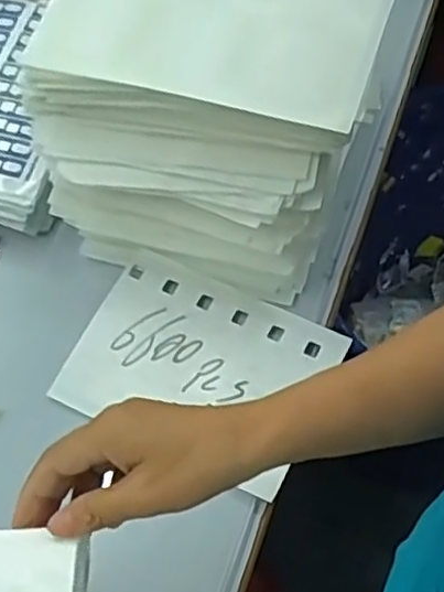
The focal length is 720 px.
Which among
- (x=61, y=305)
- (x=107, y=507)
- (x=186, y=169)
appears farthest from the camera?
(x=61, y=305)

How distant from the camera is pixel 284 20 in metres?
0.61

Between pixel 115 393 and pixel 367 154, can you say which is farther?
pixel 367 154

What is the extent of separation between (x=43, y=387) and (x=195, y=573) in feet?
0.73

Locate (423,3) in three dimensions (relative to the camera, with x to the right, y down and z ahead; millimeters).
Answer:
(226, -323, 833)

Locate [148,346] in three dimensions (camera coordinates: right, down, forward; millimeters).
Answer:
(-67, 48, 667)

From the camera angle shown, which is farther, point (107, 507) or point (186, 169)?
point (186, 169)

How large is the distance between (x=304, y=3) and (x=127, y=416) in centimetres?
39.4

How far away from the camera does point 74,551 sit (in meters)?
0.38

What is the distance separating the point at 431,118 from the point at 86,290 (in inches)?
24.60

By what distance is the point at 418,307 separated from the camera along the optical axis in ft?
4.43

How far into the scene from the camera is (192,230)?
645mm

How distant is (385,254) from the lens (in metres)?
1.31

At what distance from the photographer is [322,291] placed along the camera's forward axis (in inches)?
27.26

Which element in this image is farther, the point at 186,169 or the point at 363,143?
the point at 363,143

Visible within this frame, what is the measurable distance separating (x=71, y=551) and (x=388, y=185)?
2.792ft

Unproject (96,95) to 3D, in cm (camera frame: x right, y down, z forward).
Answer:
(-9.9, -15.7, 60.1)

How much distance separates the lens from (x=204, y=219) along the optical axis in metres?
0.63

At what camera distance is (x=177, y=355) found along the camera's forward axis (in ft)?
2.16

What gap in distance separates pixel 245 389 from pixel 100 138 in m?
0.24

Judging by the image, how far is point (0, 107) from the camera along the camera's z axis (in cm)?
74.9

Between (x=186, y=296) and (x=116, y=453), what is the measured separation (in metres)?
0.32

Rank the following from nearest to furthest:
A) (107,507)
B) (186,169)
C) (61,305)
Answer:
(107,507), (186,169), (61,305)
